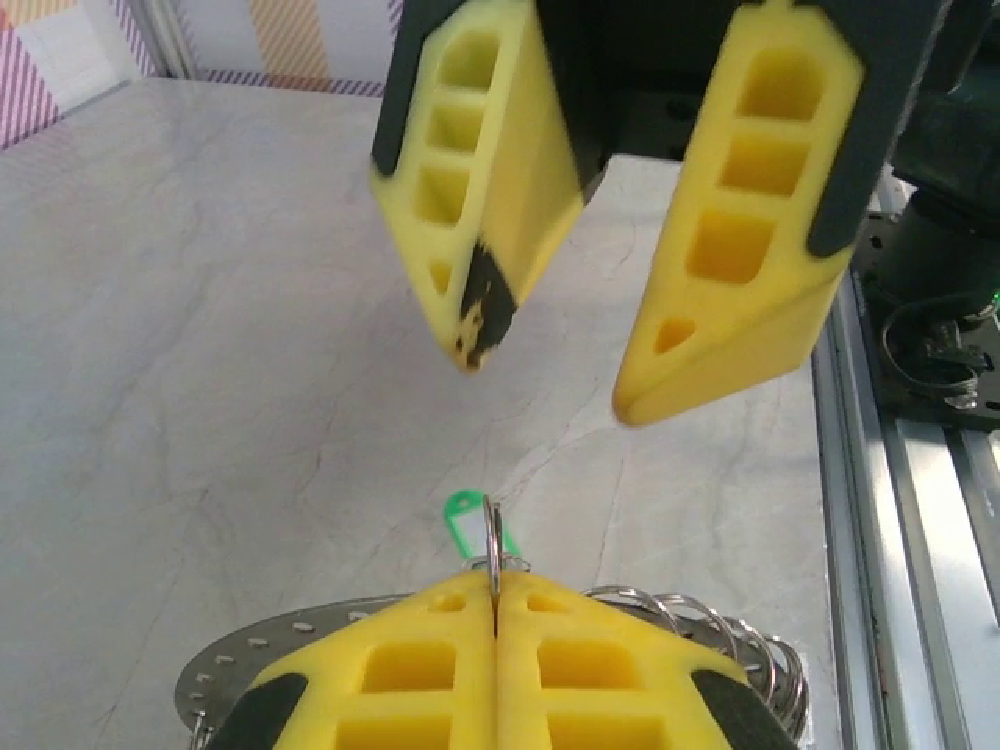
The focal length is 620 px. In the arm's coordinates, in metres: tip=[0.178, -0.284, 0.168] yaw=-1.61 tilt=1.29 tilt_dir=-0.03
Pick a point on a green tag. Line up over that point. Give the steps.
Green tag: pixel (463, 508)
Going straight down, the gripper lands: below the picture
Error right in the picture ≈ -0.018 m
Error up in the picture ≈ 0.122 m
Picture right, in the arm's axes = (cos(yaw), sin(yaw)) = (cos(-1.61), sin(-1.61)) = (-0.039, -0.999)
Picture up, in the arm's axes = (-sin(yaw), cos(yaw)) = (0.999, -0.039)
Move = error right × picture right + error up × picture up = -0.018 × (-0.039, -0.999) + 0.122 × (0.999, -0.039) = (0.123, 0.013) m
Target = tip + move = (0.178, -0.284) + (0.123, 0.013) = (0.301, -0.271) m
Distance to move = √(0.123² + 0.013²) = 0.124 m
Lined up before the move (within 0.02 m)? 0.124 ≥ 0.02, so no
